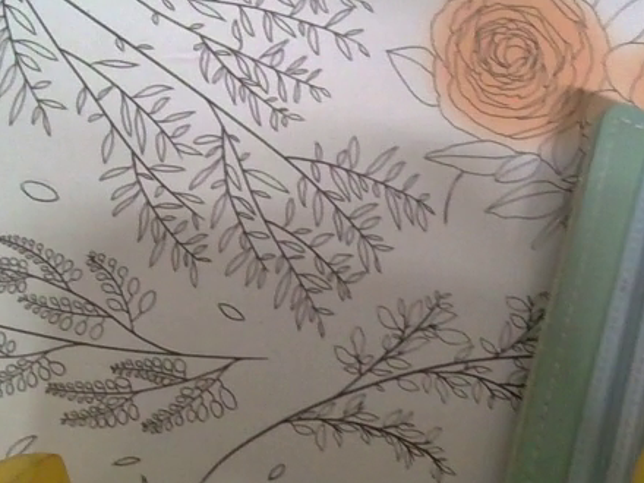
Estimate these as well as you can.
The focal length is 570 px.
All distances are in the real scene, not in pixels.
The estimated distance from the spot at pixel (397, 130) to the spot at pixel (302, 32) is 3 cm.
The direct distance between the spot at pixel (316, 49) and the card holder at (556, 398) works out to 9 cm.
The depth of the spot at pixel (37, 66) is 12 cm.
The image puts the card holder at (556, 398) at a depth of 11 cm.
Seen from the camera, the spot at pixel (564, 252) lies at a depth of 12 cm.
The real-world distance between the spot at pixel (299, 75) and the spot at pixel (619, 186) is approximately 7 cm.
The spot at pixel (299, 75) is at a depth of 13 cm.
